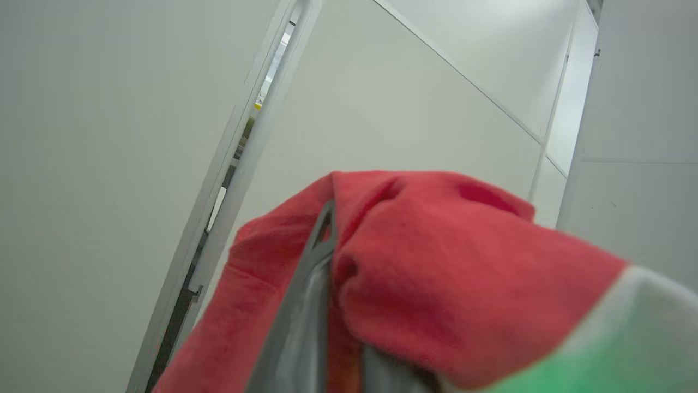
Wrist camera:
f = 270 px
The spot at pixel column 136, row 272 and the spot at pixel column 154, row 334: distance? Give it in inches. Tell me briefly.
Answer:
Around 5.1 in, point to point.
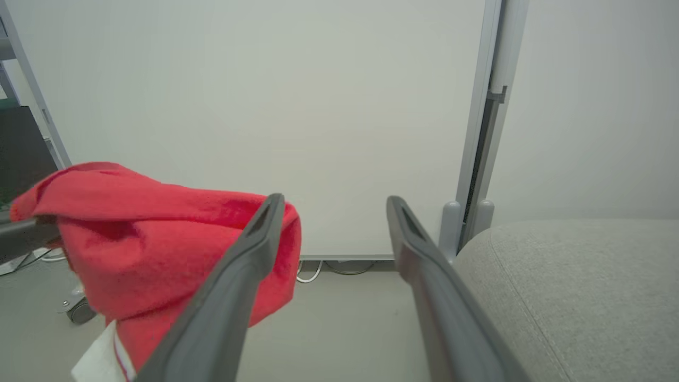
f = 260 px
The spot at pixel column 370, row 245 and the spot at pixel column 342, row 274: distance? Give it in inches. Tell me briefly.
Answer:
Around 5.4 in, point to point.
